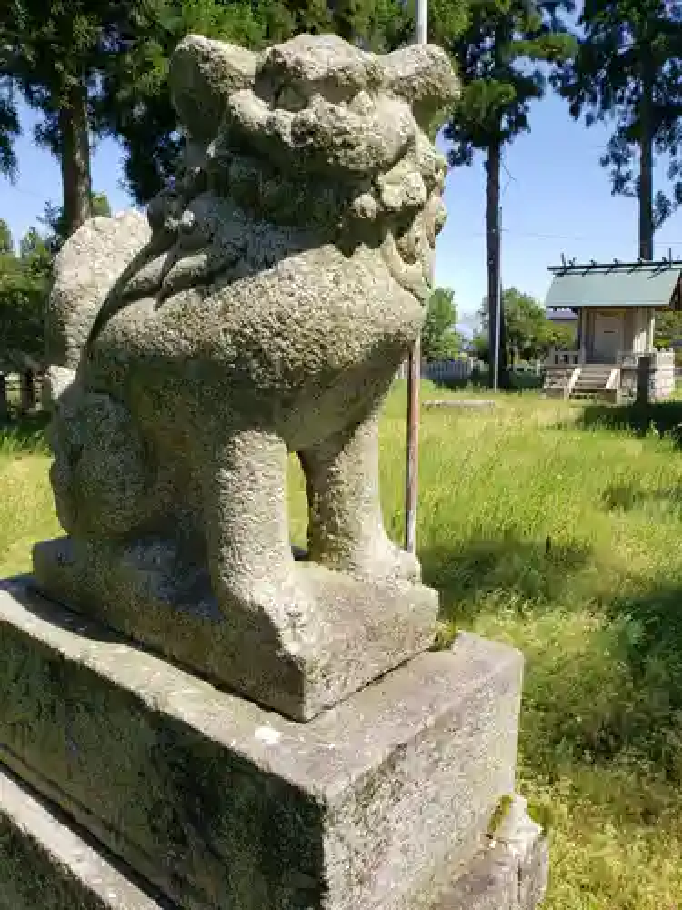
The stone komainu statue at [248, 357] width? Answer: 41cm
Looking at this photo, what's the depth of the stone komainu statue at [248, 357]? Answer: 130cm
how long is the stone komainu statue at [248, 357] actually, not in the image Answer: 75cm
